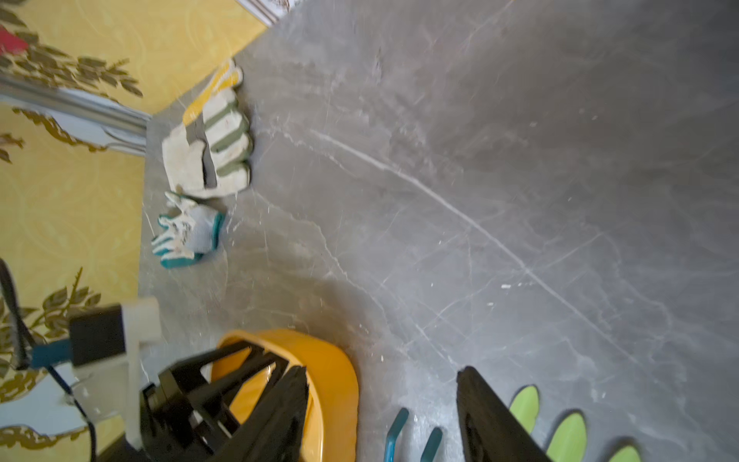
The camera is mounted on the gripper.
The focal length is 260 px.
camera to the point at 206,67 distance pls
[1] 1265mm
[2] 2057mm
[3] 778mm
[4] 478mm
4
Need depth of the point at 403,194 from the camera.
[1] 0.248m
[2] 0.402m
1
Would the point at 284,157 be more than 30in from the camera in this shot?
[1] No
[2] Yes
1
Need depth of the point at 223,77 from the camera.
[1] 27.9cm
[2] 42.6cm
2
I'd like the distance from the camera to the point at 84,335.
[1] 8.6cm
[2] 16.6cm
2
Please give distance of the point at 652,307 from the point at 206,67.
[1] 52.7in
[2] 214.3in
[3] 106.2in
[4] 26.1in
4
